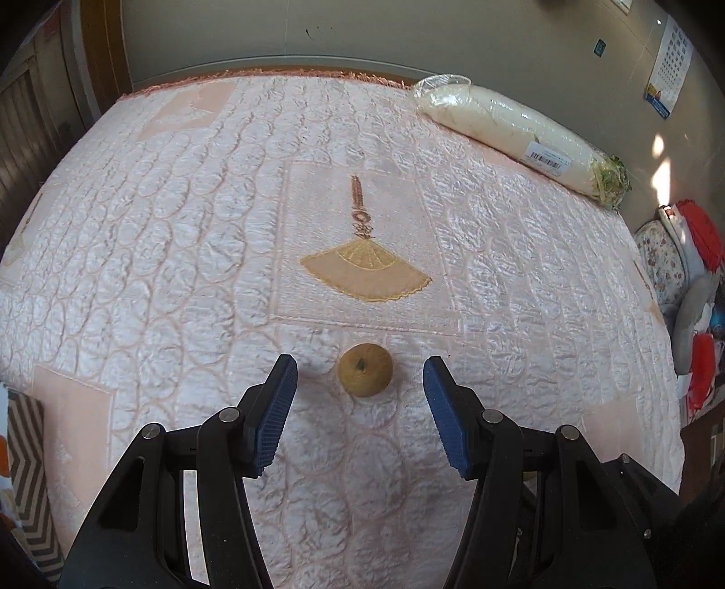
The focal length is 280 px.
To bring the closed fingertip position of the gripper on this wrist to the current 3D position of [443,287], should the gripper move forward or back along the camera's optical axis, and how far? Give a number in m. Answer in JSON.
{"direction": "forward", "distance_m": 0.036}

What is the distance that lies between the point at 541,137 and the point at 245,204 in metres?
0.301

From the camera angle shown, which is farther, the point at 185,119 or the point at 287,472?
the point at 185,119

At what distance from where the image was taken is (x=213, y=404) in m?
0.114

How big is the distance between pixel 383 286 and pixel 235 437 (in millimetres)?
114

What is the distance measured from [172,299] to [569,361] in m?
0.264

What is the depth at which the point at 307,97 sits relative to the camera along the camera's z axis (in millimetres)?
260

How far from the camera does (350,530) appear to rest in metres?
0.097

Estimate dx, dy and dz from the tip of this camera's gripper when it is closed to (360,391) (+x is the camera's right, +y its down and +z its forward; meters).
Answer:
(0.001, 0.008, -0.010)

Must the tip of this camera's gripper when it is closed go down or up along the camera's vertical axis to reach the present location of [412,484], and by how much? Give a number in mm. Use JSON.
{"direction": "down", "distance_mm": 56}

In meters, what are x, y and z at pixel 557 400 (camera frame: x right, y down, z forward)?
(0.131, 0.069, 0.141)

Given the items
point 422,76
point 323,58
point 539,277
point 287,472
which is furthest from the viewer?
point 422,76

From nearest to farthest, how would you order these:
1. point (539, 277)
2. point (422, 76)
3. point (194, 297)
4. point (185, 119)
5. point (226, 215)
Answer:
point (194, 297) < point (226, 215) < point (539, 277) < point (185, 119) < point (422, 76)

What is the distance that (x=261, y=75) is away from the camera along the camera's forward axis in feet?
0.941

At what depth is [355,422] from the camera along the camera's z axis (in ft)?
0.403

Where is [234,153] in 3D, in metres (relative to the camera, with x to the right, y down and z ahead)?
(-0.104, -0.119, 0.196)

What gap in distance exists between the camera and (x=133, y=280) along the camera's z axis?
0.133 meters

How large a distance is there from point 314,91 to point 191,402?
0.341 metres

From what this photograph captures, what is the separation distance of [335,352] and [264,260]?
0.068 metres

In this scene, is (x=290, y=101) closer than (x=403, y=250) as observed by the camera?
No

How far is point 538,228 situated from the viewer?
21.4cm

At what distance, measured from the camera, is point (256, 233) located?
0.535 ft

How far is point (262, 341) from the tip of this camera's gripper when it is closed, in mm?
50

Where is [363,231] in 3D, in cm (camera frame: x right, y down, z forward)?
(0.3, -4.2, 17.6)

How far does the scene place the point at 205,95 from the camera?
248 mm

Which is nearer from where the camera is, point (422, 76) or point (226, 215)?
point (226, 215)
